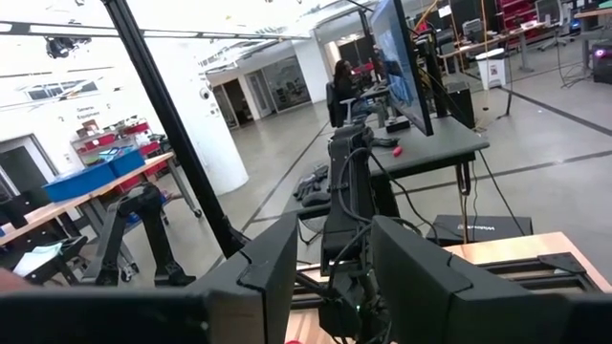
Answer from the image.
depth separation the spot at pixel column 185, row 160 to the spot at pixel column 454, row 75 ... 5.5 meters.
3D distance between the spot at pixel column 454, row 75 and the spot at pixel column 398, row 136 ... 5.7 meters.
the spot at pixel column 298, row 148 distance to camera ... 5.8 meters.
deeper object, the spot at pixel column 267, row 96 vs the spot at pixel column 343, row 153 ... The spot at pixel column 267, row 96.
